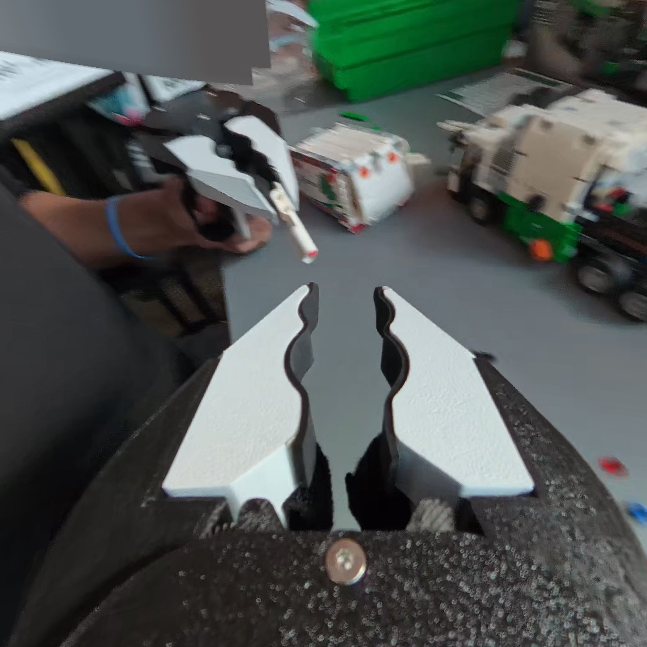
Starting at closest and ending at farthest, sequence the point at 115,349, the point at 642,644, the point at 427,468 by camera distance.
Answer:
1. the point at 642,644
2. the point at 427,468
3. the point at 115,349

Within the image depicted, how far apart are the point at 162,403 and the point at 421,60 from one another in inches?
23.10

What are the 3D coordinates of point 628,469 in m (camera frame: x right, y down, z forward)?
(0.163, 0.078, 0.167)

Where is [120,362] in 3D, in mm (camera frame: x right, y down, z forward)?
(-149, 30, 268)

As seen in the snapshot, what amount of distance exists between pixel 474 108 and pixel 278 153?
0.39 meters

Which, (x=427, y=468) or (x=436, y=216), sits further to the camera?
(x=436, y=216)

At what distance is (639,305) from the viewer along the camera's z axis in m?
0.21

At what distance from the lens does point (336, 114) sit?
52.5cm

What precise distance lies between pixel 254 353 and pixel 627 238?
271mm

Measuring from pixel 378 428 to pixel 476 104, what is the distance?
485mm

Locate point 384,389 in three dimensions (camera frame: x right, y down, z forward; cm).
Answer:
(4.2, 4.4, 22.5)

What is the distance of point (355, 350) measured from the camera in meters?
0.25

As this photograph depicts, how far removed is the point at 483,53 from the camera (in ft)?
1.72

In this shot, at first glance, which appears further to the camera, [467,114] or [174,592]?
[467,114]

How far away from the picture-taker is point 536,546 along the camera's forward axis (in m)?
0.05

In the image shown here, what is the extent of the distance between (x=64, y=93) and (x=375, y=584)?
674 millimetres

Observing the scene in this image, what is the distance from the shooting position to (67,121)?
53.3 centimetres

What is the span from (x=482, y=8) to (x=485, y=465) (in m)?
0.66

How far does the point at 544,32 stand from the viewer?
1.506ft

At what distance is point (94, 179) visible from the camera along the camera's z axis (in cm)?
63.5

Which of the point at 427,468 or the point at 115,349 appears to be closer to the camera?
the point at 427,468

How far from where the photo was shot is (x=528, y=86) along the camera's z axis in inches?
18.53

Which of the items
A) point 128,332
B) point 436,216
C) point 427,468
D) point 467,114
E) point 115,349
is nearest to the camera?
point 427,468
